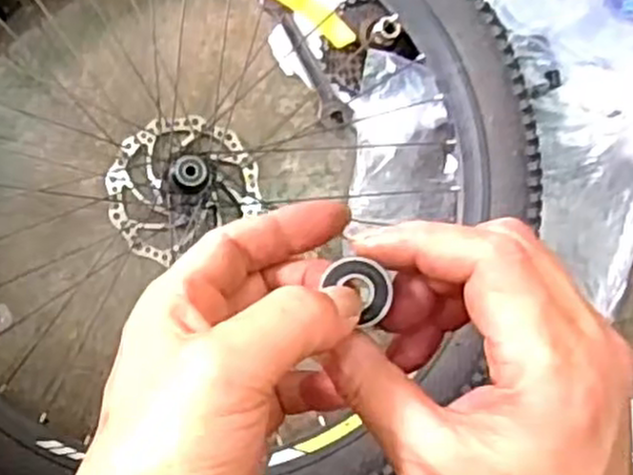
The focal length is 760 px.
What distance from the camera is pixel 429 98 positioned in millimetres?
789

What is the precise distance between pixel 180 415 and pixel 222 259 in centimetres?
7.9

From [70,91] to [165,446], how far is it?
1.992ft

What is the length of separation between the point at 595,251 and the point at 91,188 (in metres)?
0.517

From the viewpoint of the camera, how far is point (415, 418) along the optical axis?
10.24 inches

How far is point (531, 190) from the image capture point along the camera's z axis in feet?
2.478

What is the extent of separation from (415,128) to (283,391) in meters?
0.551

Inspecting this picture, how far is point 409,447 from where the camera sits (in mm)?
258

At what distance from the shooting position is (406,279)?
28.2cm

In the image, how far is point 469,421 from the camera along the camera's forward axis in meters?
0.257

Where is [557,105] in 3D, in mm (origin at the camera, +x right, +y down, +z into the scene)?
(234, -129, 836)

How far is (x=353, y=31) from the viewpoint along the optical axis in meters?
0.772

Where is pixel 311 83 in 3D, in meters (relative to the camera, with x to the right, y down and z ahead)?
(-0.010, -0.156, 0.812)

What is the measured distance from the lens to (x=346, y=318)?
0.260m

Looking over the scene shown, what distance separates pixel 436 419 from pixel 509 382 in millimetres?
29

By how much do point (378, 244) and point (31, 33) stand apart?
607 mm

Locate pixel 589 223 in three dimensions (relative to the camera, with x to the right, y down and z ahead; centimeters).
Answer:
(27.2, -1.0, 84.6)

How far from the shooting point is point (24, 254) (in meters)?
0.706
